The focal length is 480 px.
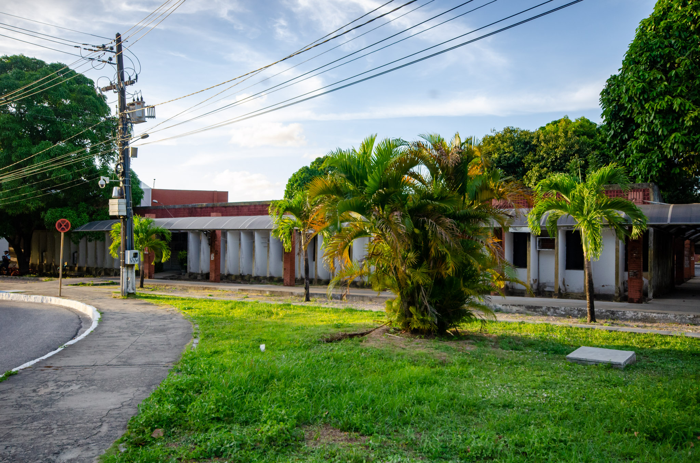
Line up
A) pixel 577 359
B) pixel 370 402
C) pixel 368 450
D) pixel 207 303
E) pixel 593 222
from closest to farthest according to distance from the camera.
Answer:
pixel 368 450
pixel 370 402
pixel 577 359
pixel 593 222
pixel 207 303

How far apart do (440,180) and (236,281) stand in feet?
58.2

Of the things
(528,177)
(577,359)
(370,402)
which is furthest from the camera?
(528,177)

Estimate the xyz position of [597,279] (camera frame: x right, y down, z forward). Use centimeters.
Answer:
(838, 161, 1633)

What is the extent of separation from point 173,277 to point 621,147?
79.9ft

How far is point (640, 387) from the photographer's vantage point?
6098mm

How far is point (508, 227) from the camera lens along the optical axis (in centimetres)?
957

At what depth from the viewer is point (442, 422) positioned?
4.93 meters

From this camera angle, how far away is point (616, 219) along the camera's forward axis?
11.3 meters

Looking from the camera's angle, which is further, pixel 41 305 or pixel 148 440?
pixel 41 305

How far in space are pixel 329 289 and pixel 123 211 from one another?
11.5 meters

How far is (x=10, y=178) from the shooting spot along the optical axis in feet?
90.5

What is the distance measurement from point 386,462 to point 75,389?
440 centimetres

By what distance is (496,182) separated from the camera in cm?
925

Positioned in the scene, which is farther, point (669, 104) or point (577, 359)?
point (669, 104)

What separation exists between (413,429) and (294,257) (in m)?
18.1

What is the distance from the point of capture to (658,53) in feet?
66.3

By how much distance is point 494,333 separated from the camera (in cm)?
1041

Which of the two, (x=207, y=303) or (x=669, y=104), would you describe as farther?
(x=669, y=104)

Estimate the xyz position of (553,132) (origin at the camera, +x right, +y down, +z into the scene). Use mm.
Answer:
(12188, -5945, 28938)

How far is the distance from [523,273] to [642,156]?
9199mm

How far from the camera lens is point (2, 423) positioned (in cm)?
498

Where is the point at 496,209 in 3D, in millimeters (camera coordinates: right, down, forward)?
(2796, -414, 9227)
